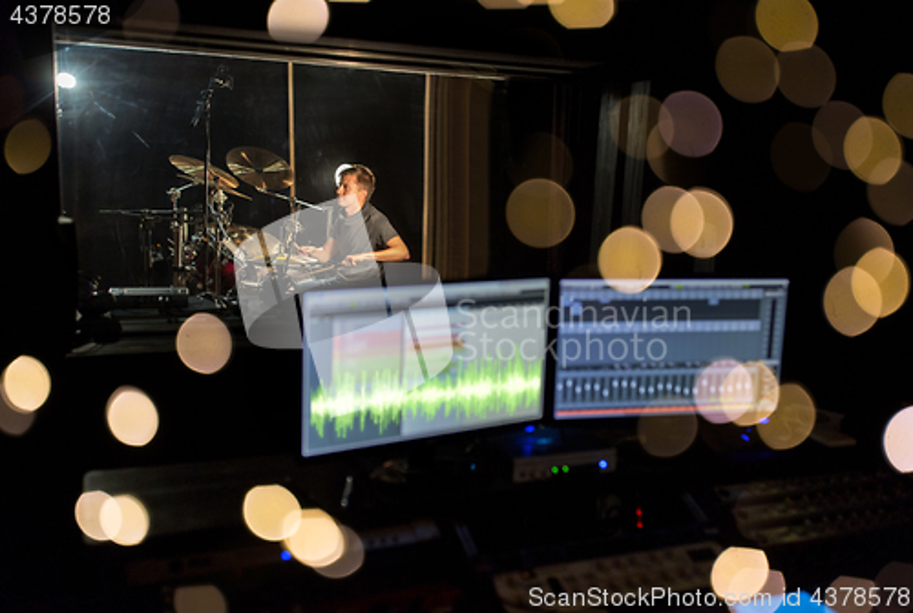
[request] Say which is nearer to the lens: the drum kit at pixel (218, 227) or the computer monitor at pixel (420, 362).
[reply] computer monitor
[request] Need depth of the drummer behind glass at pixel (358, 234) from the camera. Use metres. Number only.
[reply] 4.10
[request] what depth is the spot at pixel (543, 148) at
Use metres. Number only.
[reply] 4.66
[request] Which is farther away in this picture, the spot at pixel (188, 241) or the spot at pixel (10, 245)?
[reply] spot at pixel (188, 241)
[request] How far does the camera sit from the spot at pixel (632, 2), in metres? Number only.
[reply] 3.22
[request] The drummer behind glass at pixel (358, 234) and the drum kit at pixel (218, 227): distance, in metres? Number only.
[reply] 1.02
